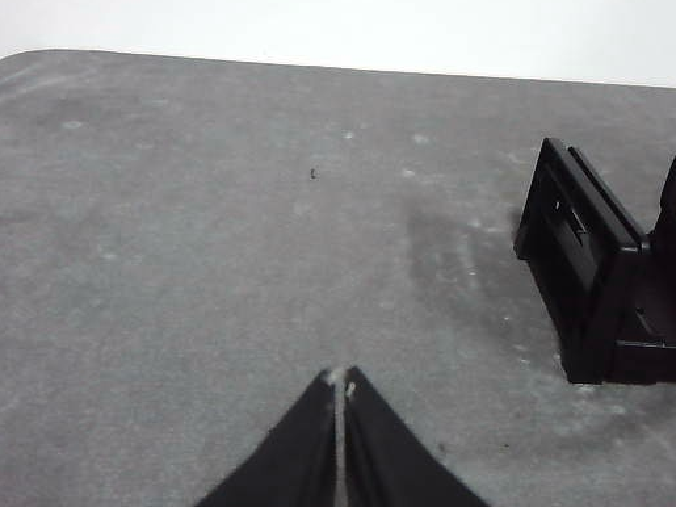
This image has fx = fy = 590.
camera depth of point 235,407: 26.7 cm.
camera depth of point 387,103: 61.5 cm.
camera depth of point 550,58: 70.3 cm.
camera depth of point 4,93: 57.1 cm.
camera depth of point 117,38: 68.9 cm.
